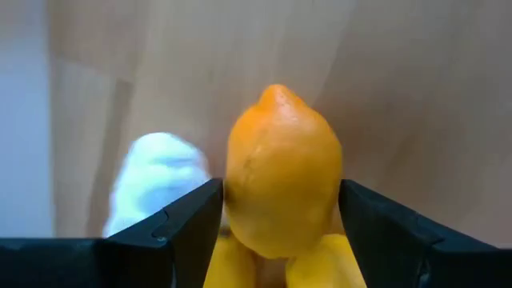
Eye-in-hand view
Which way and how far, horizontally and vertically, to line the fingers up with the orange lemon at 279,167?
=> 2 millimetres to the left, 16 millimetres up
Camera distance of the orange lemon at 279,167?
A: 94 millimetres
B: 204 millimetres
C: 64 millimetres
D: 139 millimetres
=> A
